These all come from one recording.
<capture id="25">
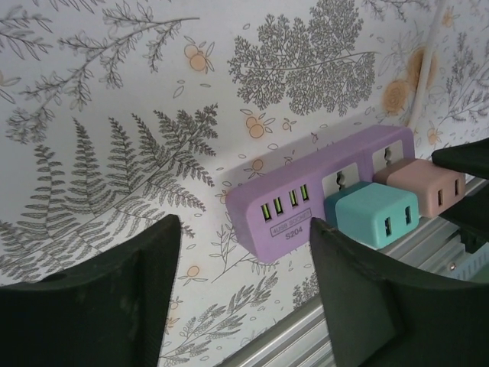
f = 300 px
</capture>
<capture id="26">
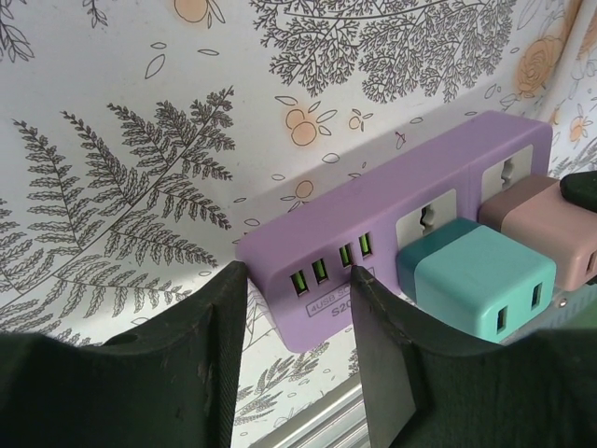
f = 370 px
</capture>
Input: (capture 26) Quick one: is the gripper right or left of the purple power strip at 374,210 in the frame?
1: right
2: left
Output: 2
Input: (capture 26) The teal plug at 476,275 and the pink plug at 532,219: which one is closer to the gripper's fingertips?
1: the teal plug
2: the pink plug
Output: 1
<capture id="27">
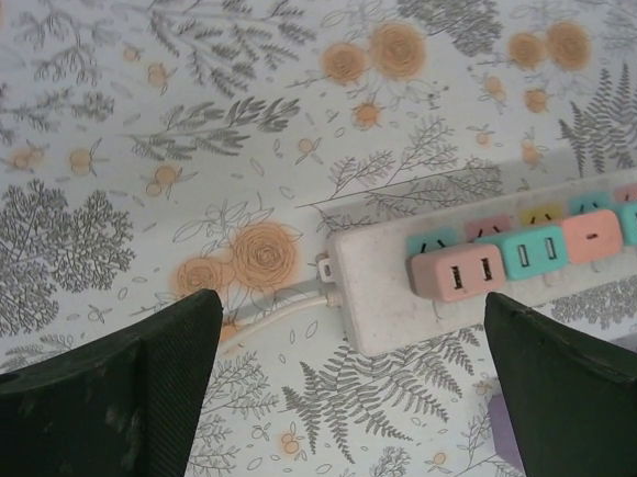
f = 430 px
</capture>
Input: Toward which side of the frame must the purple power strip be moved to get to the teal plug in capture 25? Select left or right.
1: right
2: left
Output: 1
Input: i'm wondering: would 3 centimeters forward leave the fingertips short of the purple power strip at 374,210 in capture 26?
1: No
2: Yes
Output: 1
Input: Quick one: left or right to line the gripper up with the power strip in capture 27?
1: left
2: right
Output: 2
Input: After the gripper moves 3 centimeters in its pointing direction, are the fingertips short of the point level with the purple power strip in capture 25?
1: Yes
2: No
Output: 2
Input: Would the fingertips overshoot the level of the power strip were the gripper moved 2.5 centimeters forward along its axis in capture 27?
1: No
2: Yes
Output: 1
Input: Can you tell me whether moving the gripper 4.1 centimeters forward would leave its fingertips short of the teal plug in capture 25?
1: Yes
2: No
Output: 2
